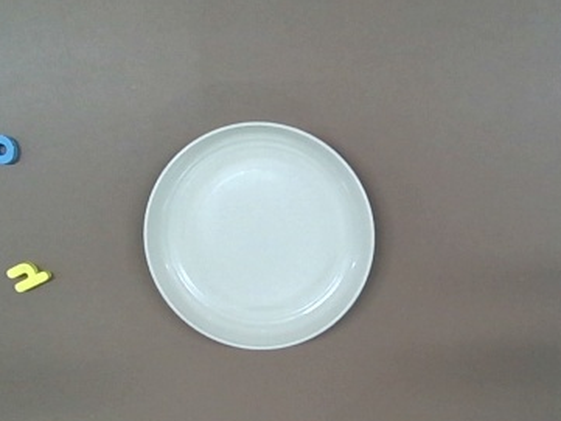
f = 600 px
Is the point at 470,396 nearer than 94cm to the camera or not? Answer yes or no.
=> yes
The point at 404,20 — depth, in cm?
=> 51.6cm
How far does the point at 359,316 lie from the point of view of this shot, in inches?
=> 21.5in
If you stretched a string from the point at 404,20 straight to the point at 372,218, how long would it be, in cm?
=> 16.7cm
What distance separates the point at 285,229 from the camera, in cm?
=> 53.8cm
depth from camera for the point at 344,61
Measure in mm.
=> 523mm
